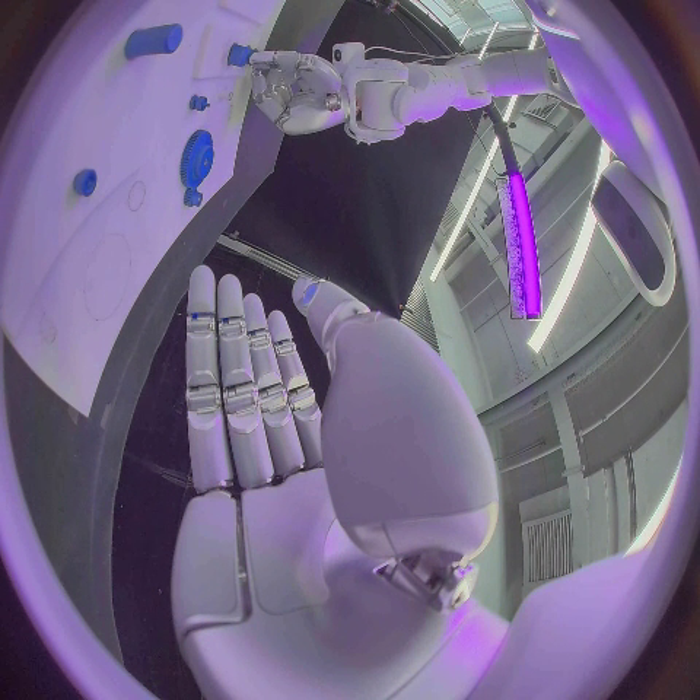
Is pixel 276,267 more remote from the camera than pixel 492,248?
[a] No [b] Yes
a
Is pixel 235,180 more remote from the camera than pixel 264,269?
[a] No [b] Yes
a
Is pixel 487,271 more remote from the camera than pixel 257,171?
[a] No [b] Yes
b
How far off is pixel 484,320 from whoever took this picture?
[a] 447.7cm [b] 219.6cm
b
How far is pixel 484,320 away from pixel 276,267?
[a] 475.8cm [b] 253.2cm [c] 134.7cm
b
